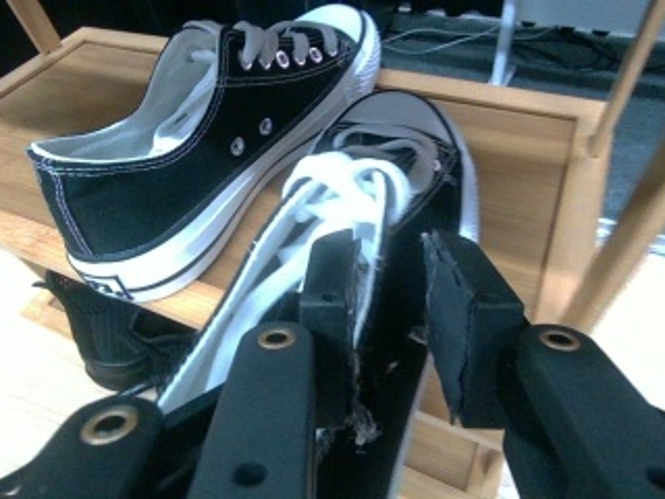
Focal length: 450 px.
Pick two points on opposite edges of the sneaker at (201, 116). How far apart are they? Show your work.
Real size ≈ 8.0 cm
Endpoints: (158, 60), (258, 190)
Size in the image = √((258 - 158)² + (190 - 60)²) = 164 px
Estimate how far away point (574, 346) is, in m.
0.069
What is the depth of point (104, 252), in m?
0.190
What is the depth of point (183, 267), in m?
0.210
